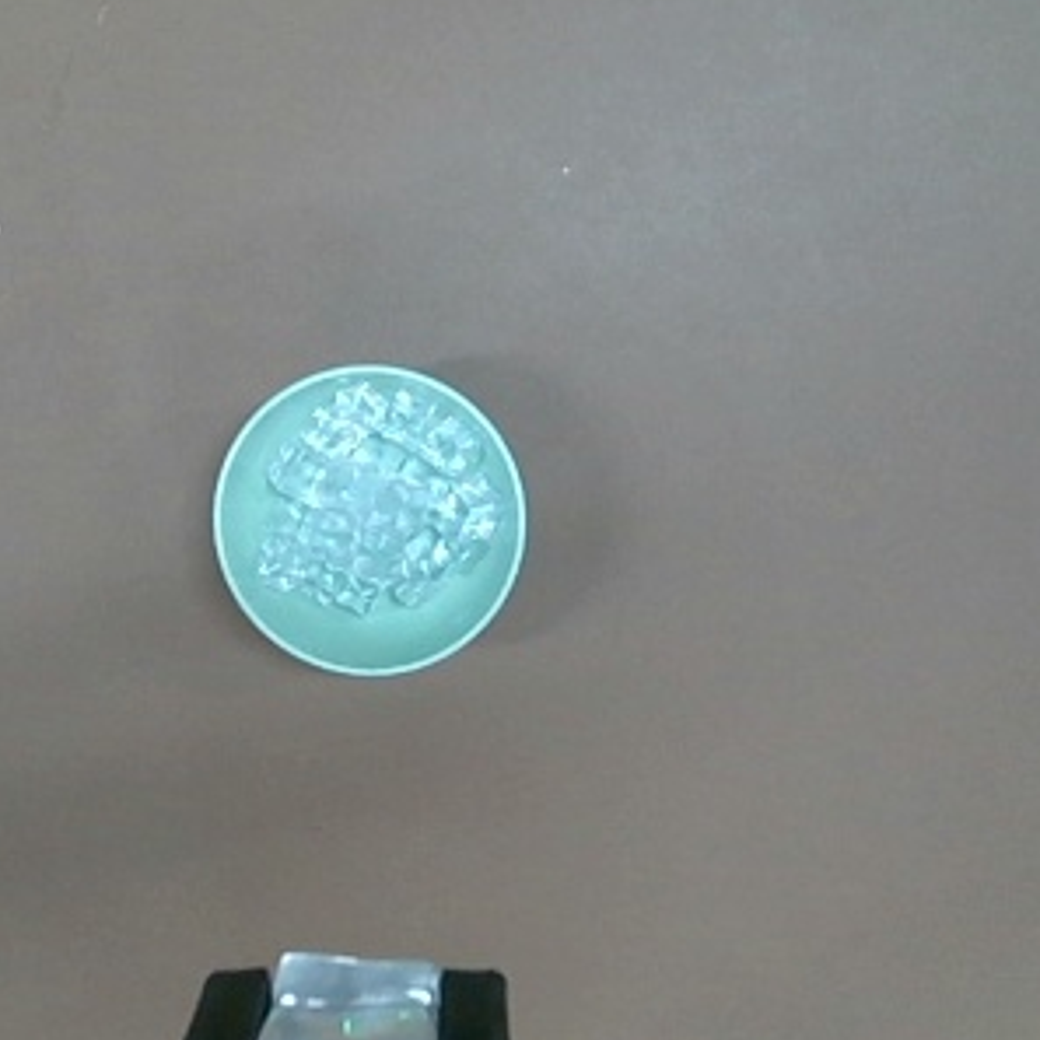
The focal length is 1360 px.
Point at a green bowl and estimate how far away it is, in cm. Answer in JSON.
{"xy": [390, 642], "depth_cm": 60.8}
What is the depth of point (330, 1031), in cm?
15.1
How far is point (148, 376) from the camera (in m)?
0.631
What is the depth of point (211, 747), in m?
0.655
